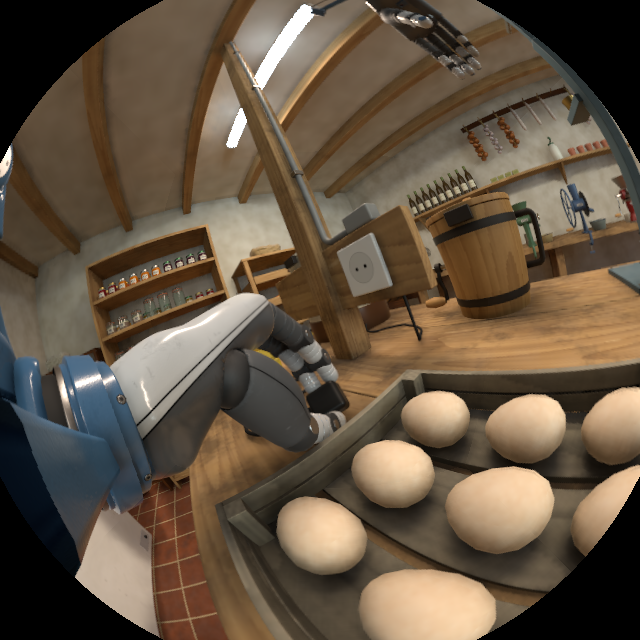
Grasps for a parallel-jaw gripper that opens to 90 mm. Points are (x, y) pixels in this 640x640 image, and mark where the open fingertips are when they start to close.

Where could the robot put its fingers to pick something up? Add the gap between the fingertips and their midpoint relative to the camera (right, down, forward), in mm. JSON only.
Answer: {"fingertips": [[406, 534], [571, 490]], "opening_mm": 90, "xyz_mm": [81, 93, 42]}

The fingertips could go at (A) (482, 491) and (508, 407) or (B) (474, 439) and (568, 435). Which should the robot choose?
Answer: B

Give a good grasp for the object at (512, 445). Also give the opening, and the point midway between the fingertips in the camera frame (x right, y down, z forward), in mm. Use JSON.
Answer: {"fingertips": [[470, 448], [569, 430]], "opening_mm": 71, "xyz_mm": [123, 74, 73]}

